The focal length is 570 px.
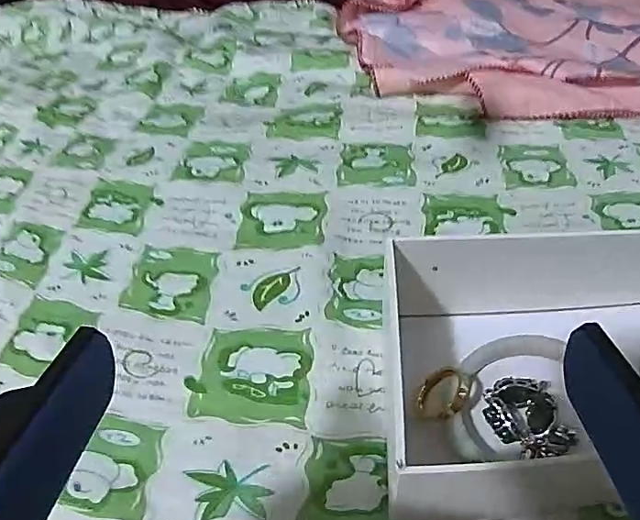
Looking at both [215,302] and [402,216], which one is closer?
[215,302]

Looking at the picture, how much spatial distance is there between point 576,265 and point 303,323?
0.12m

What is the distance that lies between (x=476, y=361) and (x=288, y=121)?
0.21 m

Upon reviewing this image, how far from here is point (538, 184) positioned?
11.72 inches

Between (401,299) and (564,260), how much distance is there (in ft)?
0.22

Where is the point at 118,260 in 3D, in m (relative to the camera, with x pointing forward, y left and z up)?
(0.268, 0.099, -0.002)

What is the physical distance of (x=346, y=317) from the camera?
23.7 centimetres

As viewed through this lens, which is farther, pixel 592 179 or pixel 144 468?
pixel 592 179

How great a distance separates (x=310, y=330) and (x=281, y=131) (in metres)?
0.16

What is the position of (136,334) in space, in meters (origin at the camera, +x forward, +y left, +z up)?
(0.235, 0.079, -0.034)

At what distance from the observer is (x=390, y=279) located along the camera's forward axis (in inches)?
7.60

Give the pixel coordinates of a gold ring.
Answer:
[445, 390]

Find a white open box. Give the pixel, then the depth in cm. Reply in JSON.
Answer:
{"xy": [591, 261], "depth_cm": 21.2}

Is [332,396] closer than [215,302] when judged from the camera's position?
Yes

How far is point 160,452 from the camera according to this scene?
0.636 ft

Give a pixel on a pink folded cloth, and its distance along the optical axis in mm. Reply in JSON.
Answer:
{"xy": [578, 37], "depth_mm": 402}

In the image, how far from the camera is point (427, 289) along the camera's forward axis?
225 mm

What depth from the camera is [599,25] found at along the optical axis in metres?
0.41

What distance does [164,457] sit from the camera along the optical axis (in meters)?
0.19

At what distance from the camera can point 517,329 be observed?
0.747 ft
